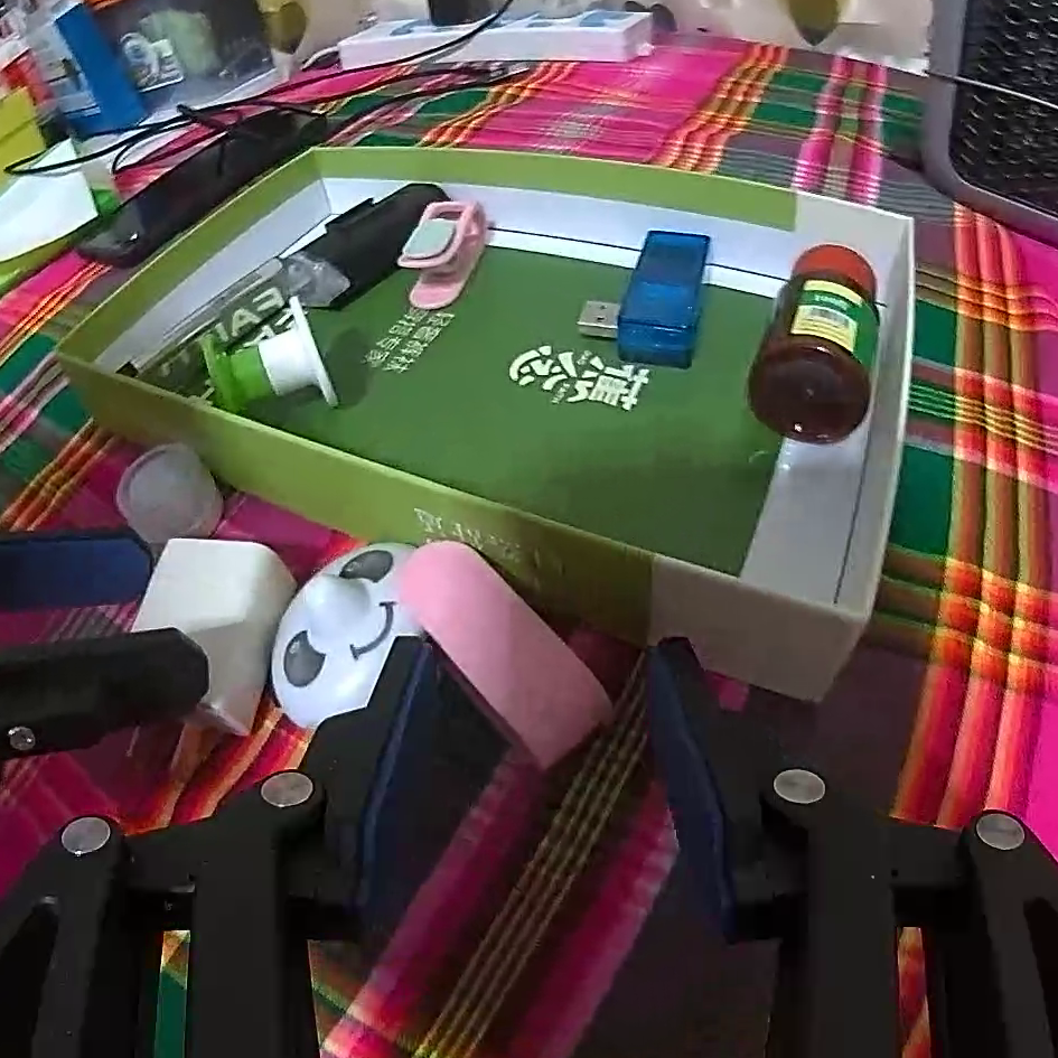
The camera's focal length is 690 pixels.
From the camera's view, which of the two is not the leftmost: the brown bottle near (x=817, y=346) or the white panda gadget? Answer: the brown bottle
Printing this photo line by line beginning at the top, would the white cube charger start printing later than the brown bottle near (x=817, y=346)? Answer: yes
If the brown bottle near (x=817, y=346) were pushed a little toward the left edge of the frame, would it get farther from the centre? Answer: no
Which way should the wrist camera pan, right or left, to bring the white panda gadget to the middle of the image? Answer: left
If pixel rows were numbered from the bottom of the photo upward, which of the brown bottle near (x=817, y=346) or the white panda gadget would sit on a higher-numbered row? Answer: the brown bottle
Would turning the camera right reduce the error in centring the white cube charger? Answer: no
